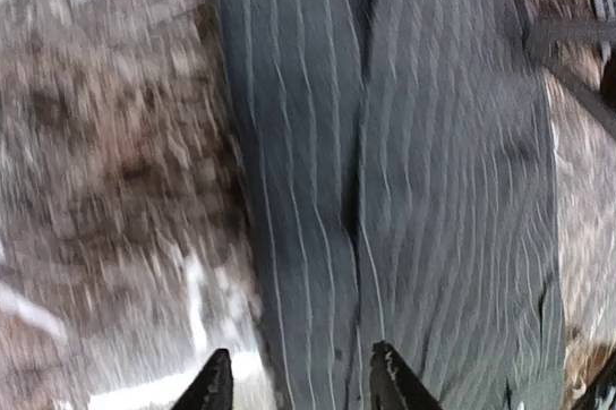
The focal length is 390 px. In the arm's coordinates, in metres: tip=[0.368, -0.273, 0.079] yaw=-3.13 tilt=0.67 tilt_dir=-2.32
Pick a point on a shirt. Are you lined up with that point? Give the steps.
Shirt: pixel (430, 168)
Going straight down, the gripper lands at: (228, 300)
Gap right in the picture: about 0.097 m
Gap up in the picture: about 0.052 m
Picture right, in the arm's axes = (cos(yaw), sin(yaw)) = (cos(-3.13), sin(-3.13)) = (-1.000, -0.012)
Picture up, in the arm's axes = (-sin(yaw), cos(yaw)) = (0.012, -1.000)
Move = gap right * picture right + gap up * picture up = 0.097 * (-1.000, -0.012) + 0.052 * (0.012, -1.000) = (-0.096, -0.053) m
Target = tip + move = (0.368, -0.273) + (-0.096, -0.053) = (0.272, -0.326) m
Length of the move = sqrt((-0.096)^2 + (-0.053)^2) = 0.110 m
Lined up (within 0.02 m)? 0.110 >= 0.02, so no
